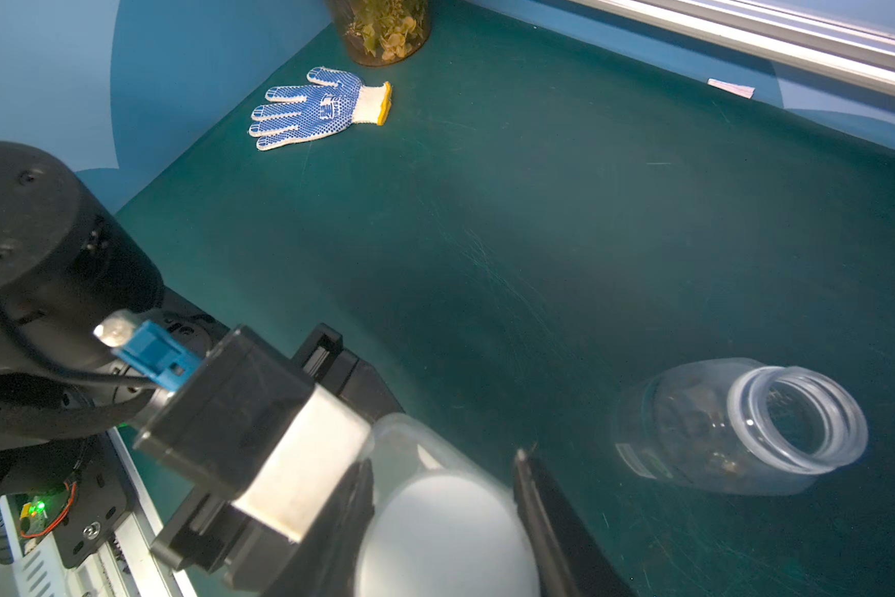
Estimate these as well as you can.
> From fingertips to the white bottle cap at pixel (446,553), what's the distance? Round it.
2 cm
